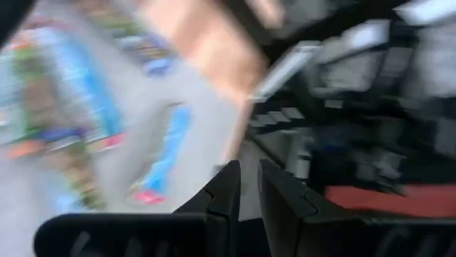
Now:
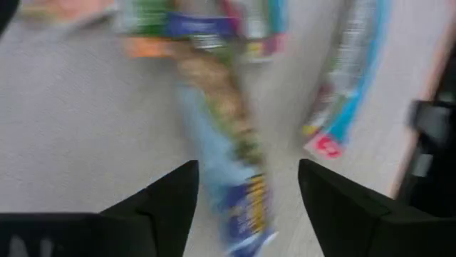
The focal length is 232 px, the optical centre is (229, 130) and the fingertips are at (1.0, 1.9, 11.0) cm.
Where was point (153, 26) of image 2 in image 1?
[32, 135]
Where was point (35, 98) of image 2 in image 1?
out of view
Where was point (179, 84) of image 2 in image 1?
[44, 168]
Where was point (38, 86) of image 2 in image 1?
out of view
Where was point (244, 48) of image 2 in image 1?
[92, 143]
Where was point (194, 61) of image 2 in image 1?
[57, 153]
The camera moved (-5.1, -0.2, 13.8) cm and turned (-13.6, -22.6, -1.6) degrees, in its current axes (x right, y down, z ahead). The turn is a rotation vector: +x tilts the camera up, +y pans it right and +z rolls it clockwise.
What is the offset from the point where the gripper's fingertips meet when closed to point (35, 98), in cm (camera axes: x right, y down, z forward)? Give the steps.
In image 1: out of view, so can't triangulate
Estimated depth ≈ 10.8 cm
Right of the camera ≈ -9.2 cm
Down from the camera ≈ -1.5 cm
Offset = (right, down, depth) − fingertips = (-9.2, -1.5, 10.8) − (1.0, 1.9, 11.0) = (-10.2, -3.4, -0.2) cm
Would the fingertips close on that exact spot? no
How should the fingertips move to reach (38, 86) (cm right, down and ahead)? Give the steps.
In image 1: out of view, so can't triangulate
Estimated depth ≈ 10.8 cm
Right of the camera ≈ -9.1 cm
Down from the camera ≈ -2.1 cm
Offset = (right, down, depth) − fingertips = (-9.1, -2.1, 10.8) − (1.0, 1.9, 11.0) = (-10.1, -4.0, -0.2) cm
Would the fingertips close on that exact spot? no
